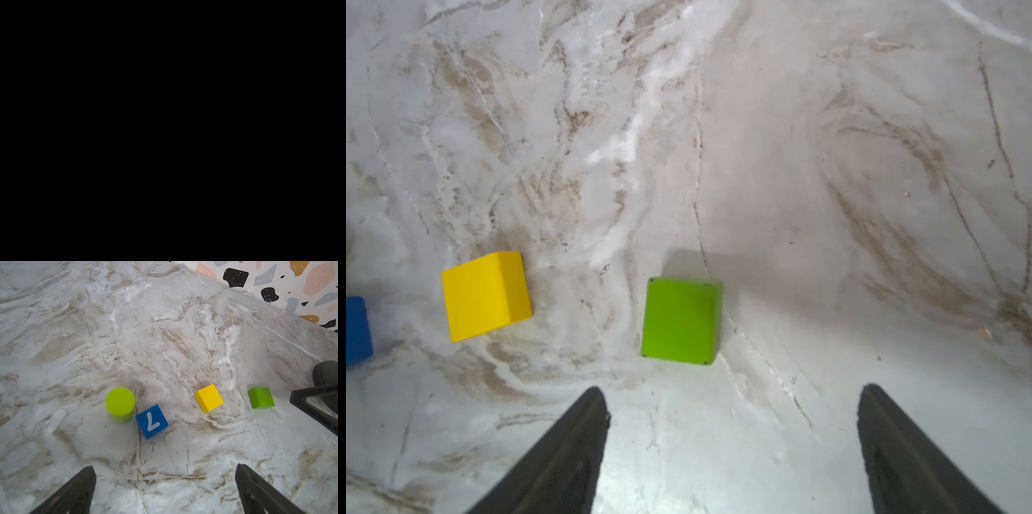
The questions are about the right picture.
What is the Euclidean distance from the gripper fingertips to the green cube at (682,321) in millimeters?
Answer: 47 millimetres
